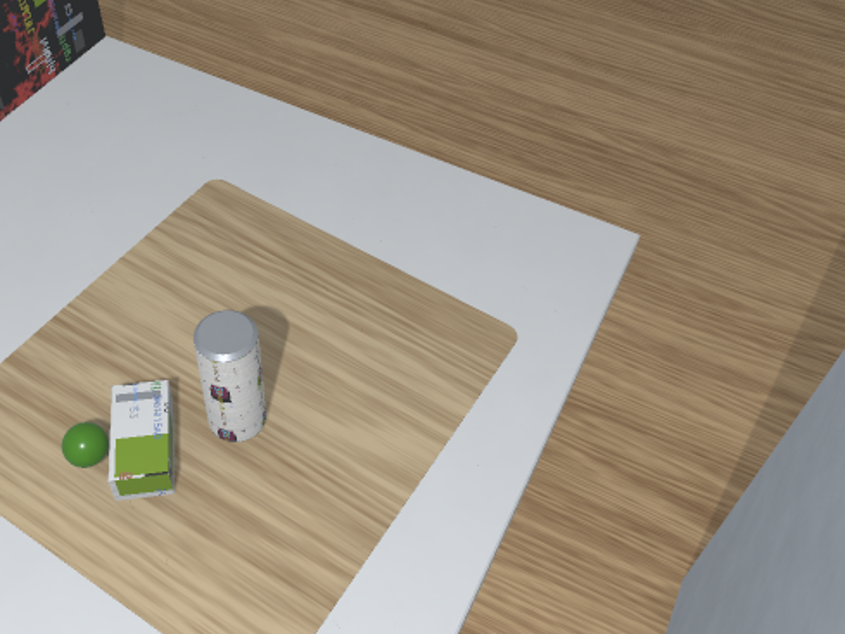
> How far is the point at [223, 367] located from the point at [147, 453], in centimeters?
11.4
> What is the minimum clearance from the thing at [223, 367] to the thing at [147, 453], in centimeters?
3.2
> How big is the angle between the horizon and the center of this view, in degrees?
52
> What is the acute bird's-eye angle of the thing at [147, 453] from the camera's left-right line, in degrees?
80
